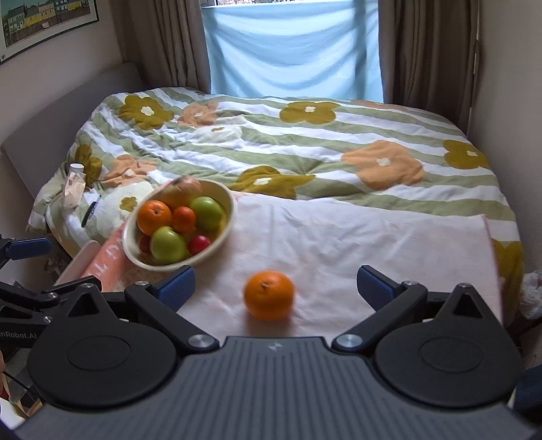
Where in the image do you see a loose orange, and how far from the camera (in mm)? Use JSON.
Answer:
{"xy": [269, 294], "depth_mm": 259}

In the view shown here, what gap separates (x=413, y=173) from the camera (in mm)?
727

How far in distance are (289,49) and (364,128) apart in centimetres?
78.9

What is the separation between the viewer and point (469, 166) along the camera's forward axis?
69.9 cm

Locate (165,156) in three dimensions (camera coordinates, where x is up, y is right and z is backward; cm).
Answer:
(22.4, -46.7, -101.0)

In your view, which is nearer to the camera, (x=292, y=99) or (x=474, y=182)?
(x=474, y=182)

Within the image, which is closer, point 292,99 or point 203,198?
point 203,198

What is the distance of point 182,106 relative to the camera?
4.322 ft

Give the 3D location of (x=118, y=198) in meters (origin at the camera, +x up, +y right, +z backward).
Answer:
(0.035, -0.548, -0.771)

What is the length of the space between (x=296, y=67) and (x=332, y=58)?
0.770 ft

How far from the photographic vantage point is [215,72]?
1534 millimetres

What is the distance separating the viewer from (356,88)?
4.548 feet

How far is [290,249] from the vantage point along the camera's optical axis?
1.160ft

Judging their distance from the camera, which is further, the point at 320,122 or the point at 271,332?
the point at 320,122

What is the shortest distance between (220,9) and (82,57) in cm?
92.6

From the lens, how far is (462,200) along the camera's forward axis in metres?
0.59

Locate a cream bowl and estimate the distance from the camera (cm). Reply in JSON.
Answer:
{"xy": [230, 216], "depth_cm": 37.7}

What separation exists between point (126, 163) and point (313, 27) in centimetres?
125.0

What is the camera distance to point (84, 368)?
1.44 inches
